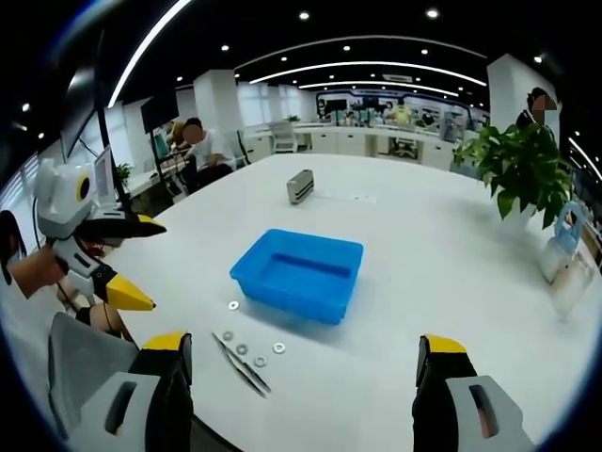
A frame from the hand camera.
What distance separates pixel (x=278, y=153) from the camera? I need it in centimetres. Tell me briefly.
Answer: The depth of pixel (x=278, y=153) is 278 centimetres.
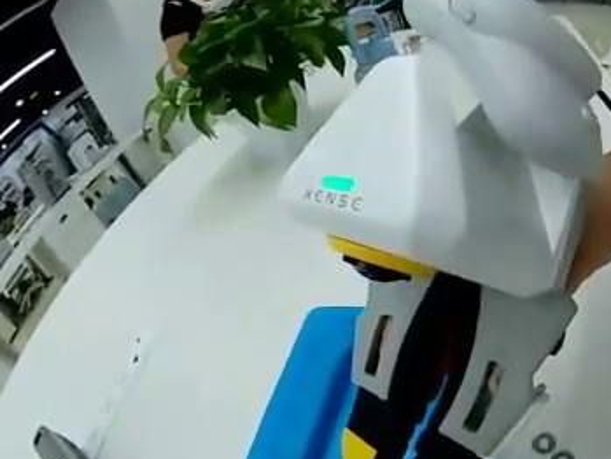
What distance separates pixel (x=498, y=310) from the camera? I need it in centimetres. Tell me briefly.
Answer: The depth of pixel (x=498, y=310) is 11 centimetres.
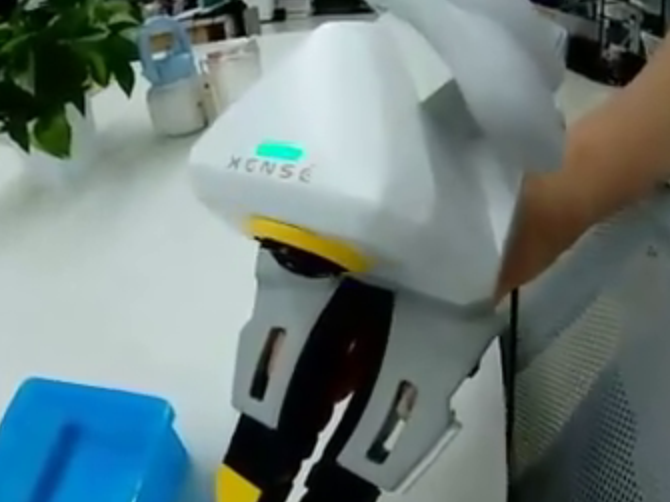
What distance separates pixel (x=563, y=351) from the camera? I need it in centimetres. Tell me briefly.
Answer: The depth of pixel (x=563, y=351) is 25 centimetres.
